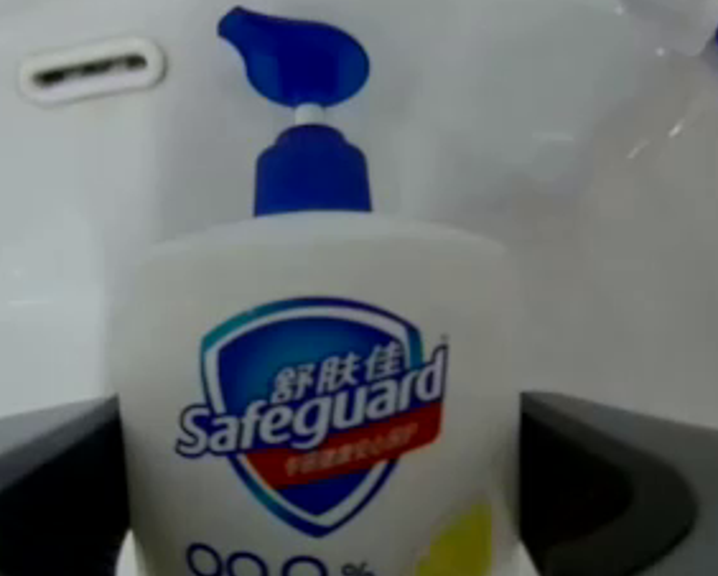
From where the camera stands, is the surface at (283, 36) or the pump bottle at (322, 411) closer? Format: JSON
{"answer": "pump bottle at (322, 411)"}
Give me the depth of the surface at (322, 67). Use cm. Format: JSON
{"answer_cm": 10.6}
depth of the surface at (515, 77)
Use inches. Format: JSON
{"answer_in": 5.7}
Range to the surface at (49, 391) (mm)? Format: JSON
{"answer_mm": 160}
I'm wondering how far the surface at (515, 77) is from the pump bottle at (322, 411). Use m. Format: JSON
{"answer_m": 0.152}
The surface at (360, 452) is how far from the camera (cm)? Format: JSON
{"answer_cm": 7.8}
